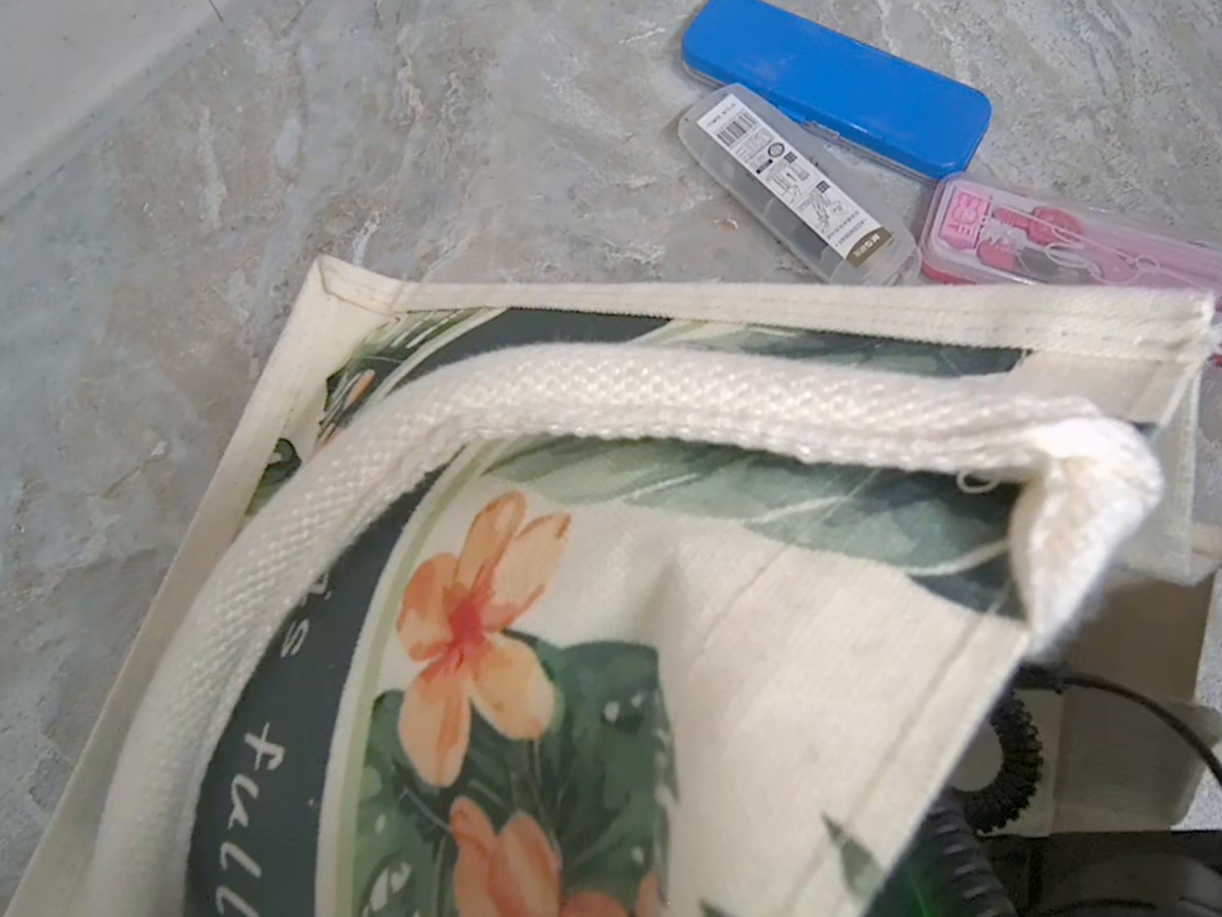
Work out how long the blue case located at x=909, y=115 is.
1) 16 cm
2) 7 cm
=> 1) 16 cm
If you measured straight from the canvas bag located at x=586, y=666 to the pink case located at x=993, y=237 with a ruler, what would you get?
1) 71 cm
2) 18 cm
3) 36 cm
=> 3) 36 cm
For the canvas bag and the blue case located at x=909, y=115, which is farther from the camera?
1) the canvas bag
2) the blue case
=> 2) the blue case
